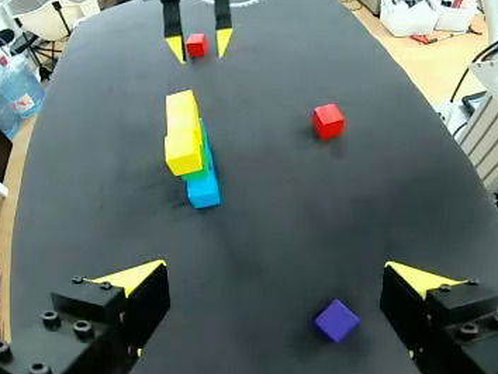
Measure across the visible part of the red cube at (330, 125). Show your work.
Actual size ≈ 4.3 cm
Edges: (323, 105), (334, 137)
Apparent size = √((334 - 323)² + (137 - 105)²) = 34 px
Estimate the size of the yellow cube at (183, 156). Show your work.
Actual size ≈ 4.5 cm
Edges: (183, 130), (183, 175)
Apparent size = 175 - 130 = 45 px
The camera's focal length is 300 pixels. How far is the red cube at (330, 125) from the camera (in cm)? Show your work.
Depth = focal length · actual size / apparent size = 300 · 4.3 / 34 = 37.9 cm
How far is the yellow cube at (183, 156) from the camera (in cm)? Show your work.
Depth = focal length · actual size / apparent size = 300 · 4.5 / 45 = 30.0 cm
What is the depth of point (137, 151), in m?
0.389
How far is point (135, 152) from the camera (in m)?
0.387
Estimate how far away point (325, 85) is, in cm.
44.2
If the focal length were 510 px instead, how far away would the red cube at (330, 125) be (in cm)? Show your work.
Depth = focal length · actual size / apparent size = 510 · 4.3 / 34 = 64.5 cm
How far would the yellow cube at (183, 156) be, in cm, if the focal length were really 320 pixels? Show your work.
Depth = focal length · actual size / apparent size = 320 · 4.5 / 45 = 32.0 cm
